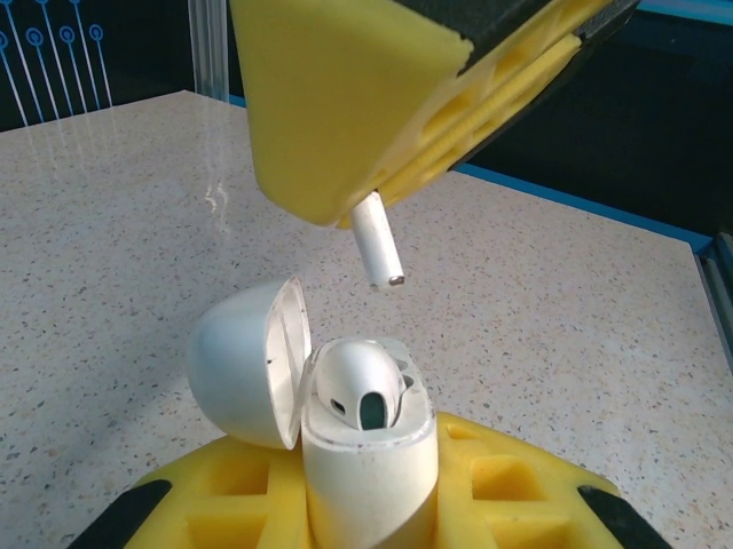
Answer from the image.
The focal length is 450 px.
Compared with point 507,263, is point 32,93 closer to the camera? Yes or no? no
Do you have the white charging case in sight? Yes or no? yes
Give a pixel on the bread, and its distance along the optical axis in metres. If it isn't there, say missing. missing
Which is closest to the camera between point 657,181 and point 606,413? point 606,413
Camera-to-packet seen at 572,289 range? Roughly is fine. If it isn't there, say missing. missing
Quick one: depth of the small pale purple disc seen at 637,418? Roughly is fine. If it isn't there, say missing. missing
